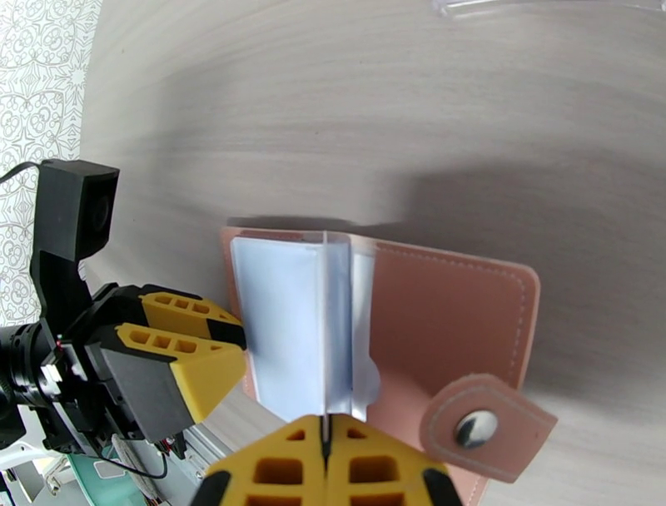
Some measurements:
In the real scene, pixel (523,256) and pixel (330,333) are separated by 75 millimetres, point to point.
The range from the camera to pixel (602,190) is 77 millimetres.
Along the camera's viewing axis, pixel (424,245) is 118 millimetres out.
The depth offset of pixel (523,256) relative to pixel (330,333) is -34 millimetres.
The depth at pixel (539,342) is 97 millimetres.
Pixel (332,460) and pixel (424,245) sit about 77 millimetres from each other.
